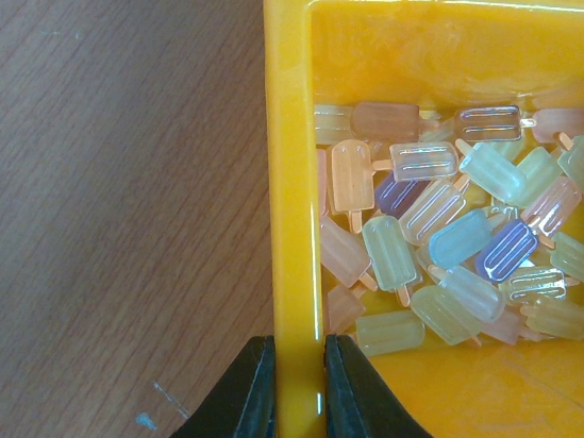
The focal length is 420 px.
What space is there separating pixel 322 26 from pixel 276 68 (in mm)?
22

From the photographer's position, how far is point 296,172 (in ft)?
0.297

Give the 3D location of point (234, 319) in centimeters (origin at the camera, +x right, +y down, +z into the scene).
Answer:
(-2.2, 3.9, 16.1)

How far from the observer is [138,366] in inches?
6.14

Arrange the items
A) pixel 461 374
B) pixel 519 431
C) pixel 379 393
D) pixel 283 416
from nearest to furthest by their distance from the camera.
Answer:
1. pixel 379 393
2. pixel 283 416
3. pixel 519 431
4. pixel 461 374

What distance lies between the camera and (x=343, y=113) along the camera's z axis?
6.37 inches

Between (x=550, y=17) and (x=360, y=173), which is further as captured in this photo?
(x=360, y=173)

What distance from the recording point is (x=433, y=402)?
135 mm

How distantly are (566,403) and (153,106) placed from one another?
178mm

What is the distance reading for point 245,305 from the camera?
0.162m

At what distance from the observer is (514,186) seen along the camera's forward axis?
0.170 metres

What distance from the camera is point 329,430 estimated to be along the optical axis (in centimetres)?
8.5

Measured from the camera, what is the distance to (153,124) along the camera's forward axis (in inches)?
6.27

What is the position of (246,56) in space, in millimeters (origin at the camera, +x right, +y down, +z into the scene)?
(-18, -65, 165)

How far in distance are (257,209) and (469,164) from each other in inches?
3.46

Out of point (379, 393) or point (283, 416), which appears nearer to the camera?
point (379, 393)

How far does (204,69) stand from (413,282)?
11.8 cm

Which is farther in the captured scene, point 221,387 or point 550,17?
point 550,17

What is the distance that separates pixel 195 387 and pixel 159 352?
1.9cm

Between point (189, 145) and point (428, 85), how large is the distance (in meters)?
0.091

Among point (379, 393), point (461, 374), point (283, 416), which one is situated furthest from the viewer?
point (461, 374)

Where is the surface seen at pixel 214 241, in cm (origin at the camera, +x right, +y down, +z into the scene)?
(-3.0, 0.9, 16.1)

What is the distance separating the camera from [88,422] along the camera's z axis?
15.3 cm
